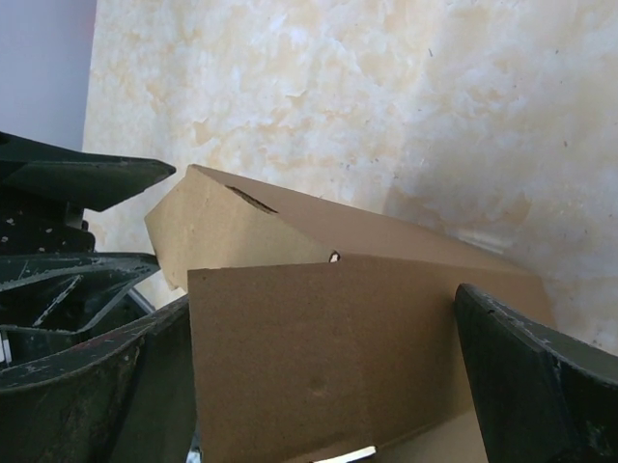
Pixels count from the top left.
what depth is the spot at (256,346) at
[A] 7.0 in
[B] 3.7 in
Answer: B
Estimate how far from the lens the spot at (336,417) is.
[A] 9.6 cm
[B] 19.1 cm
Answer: A
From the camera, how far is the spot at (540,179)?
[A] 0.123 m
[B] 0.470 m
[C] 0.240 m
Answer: C
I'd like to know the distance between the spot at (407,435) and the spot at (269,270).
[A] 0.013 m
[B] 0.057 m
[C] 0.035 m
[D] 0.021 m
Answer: B
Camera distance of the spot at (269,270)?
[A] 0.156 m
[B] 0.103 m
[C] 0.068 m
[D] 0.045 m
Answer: B
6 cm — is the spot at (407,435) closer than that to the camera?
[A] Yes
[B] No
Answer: B
